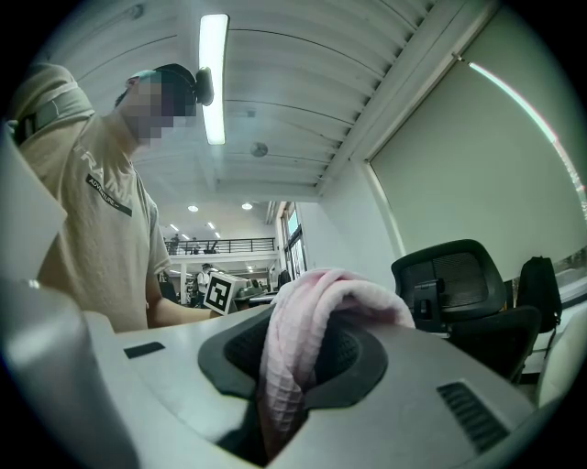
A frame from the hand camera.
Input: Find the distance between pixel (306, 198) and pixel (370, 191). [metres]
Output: 1.34 m
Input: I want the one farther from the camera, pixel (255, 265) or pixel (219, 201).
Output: Pixel (255, 265)
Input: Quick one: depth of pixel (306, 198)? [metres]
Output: 2.69 m
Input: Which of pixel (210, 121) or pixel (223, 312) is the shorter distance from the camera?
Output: Pixel (223, 312)
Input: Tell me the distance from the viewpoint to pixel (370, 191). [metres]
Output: 1.56 m
